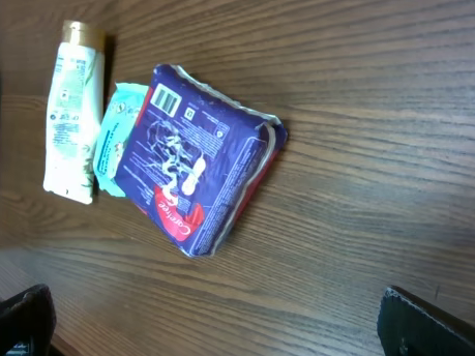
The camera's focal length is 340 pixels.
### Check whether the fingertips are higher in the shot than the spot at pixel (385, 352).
Yes.

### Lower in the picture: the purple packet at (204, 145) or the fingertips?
The fingertips.

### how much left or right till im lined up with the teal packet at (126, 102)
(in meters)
left: 0.096

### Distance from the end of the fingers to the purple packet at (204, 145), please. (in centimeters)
17.8

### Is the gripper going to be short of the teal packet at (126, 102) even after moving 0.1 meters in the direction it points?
Yes.

